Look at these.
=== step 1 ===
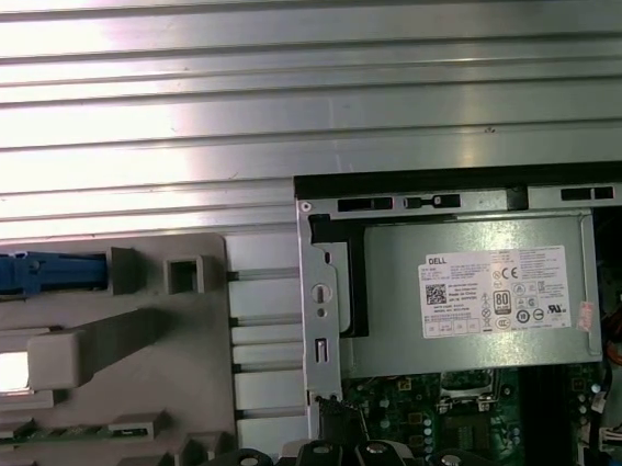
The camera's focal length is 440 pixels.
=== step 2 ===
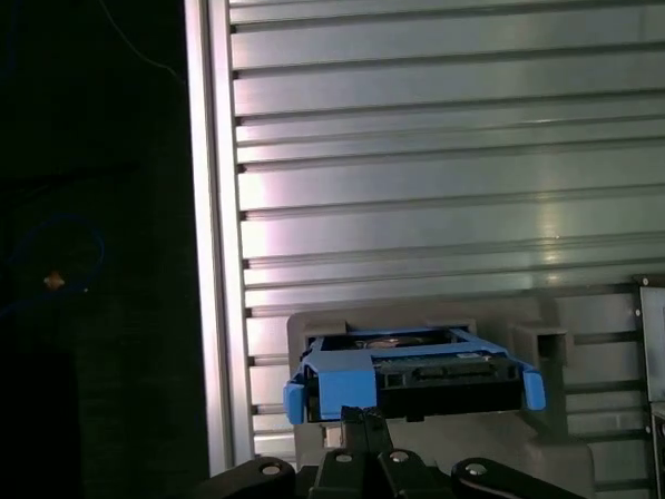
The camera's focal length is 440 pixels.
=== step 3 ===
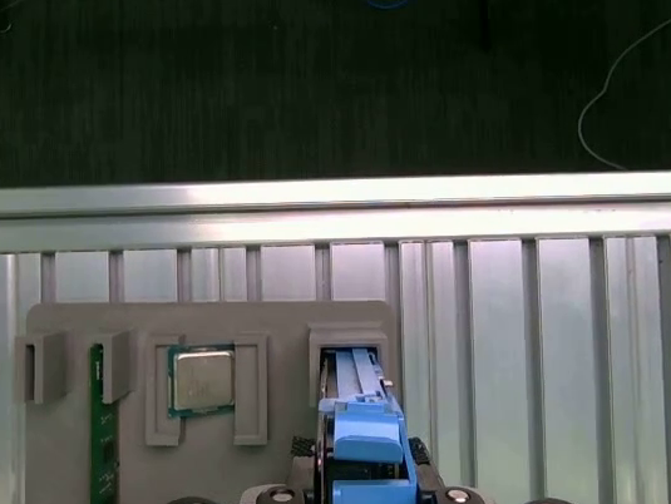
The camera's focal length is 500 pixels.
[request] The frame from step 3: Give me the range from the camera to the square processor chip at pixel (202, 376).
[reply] Around 26.5cm.
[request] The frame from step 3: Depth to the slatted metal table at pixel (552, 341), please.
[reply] Around 28.6cm.
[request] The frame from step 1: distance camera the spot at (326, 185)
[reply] Around 21.0cm.
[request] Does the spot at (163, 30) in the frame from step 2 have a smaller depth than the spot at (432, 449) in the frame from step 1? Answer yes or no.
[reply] No.
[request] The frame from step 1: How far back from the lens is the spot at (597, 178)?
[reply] Around 21.4cm.
